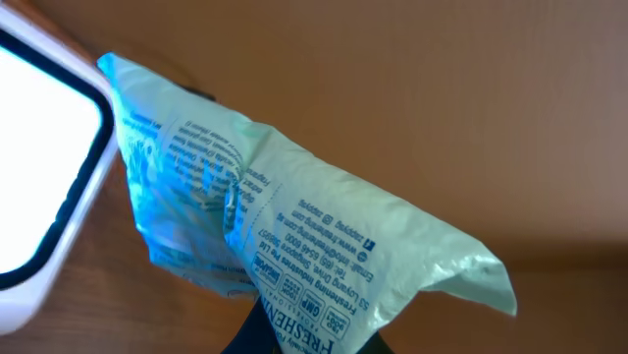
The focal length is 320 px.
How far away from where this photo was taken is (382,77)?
228mm

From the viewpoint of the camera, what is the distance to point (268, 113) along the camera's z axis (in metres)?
0.273

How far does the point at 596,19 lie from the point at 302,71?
17.5 centimetres

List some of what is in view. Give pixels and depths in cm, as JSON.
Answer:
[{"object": "white-framed bright panel", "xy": [40, 187], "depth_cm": 12.4}]

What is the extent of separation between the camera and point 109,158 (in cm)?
14.9

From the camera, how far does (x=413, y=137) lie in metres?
0.289

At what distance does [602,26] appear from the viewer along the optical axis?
0.182 metres

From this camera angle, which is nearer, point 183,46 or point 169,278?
point 183,46

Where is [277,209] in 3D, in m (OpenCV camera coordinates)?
(-0.008, 0.008, 0.073)

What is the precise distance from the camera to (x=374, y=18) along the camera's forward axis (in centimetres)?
18.8

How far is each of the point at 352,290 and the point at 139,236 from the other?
0.238 m

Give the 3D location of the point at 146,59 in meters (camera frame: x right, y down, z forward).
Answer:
(-0.118, -0.083, 0.227)

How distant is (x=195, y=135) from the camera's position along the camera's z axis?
0.084m

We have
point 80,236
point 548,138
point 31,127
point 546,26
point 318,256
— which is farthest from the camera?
point 548,138

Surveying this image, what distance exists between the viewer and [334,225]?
6.9cm

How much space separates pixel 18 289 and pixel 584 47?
31.8 cm

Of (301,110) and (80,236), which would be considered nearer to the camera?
(80,236)

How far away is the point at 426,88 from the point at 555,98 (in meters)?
0.097
